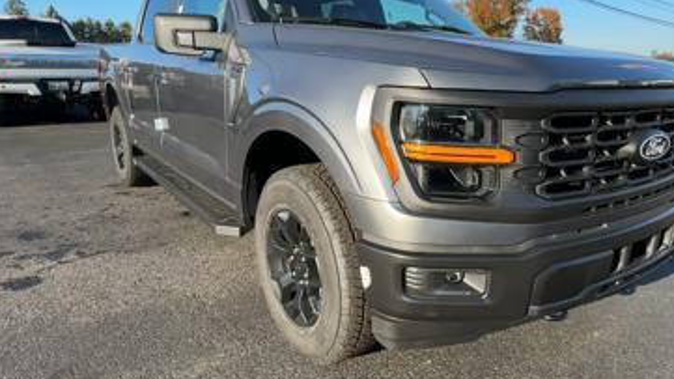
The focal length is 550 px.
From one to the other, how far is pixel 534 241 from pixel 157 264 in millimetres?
2655

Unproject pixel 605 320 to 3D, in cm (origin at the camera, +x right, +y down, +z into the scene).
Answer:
(142, 69, 278)

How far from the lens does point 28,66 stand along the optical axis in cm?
934

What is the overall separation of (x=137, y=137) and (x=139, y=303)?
2129 mm

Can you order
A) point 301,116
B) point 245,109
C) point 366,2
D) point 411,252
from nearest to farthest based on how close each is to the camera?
point 411,252 < point 301,116 < point 245,109 < point 366,2

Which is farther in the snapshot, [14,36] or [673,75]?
[14,36]

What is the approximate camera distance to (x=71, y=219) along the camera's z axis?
186 inches

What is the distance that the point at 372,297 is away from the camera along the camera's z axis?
192 cm

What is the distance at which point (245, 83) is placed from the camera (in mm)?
2649

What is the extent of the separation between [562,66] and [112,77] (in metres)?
4.48

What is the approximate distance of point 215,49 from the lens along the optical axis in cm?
289

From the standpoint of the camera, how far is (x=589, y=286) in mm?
1919

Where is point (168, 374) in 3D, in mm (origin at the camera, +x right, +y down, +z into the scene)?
(-714, 794, 2383)

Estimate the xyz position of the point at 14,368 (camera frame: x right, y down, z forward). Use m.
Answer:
(-1.39, 0.78, 2.46)

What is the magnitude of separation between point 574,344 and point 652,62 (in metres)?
1.35

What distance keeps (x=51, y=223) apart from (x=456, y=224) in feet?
12.9

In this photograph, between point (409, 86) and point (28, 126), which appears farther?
point (28, 126)

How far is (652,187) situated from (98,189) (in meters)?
5.19

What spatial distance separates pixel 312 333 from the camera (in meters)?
2.29

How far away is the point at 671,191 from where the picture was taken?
235 centimetres

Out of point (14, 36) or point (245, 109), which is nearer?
point (245, 109)

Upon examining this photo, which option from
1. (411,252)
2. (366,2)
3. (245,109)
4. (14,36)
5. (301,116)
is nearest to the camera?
(411,252)

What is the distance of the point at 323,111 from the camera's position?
6.75 ft
